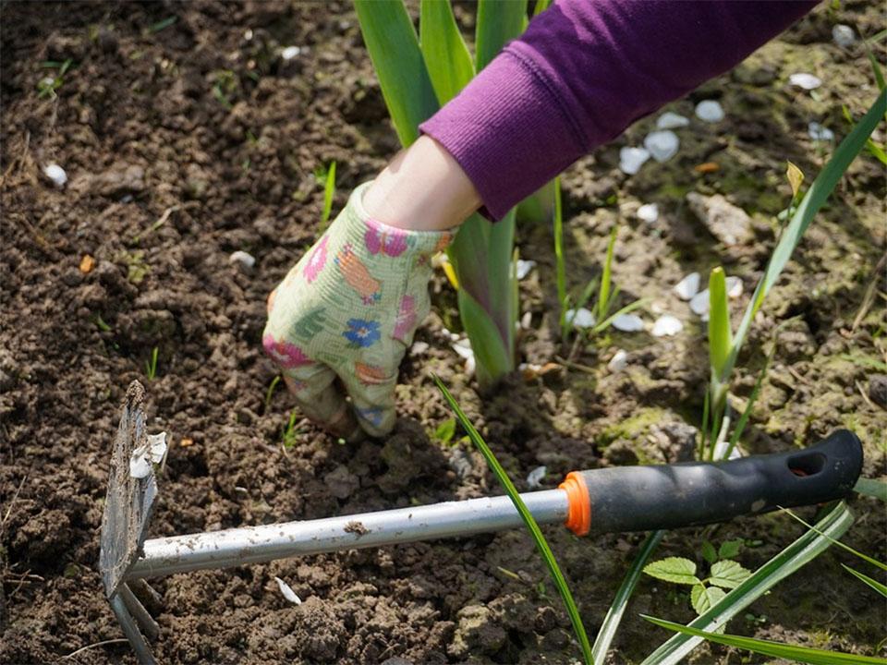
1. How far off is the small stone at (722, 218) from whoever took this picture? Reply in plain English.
I'd estimate 36.8 in.
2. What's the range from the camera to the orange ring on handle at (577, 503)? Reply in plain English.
The orange ring on handle at (577, 503) sits about 29.2 in away.
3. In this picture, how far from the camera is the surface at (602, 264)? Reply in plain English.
It's about 36.8 in away.
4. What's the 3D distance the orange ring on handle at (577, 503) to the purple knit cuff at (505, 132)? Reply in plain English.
Approximately 7.6 in.
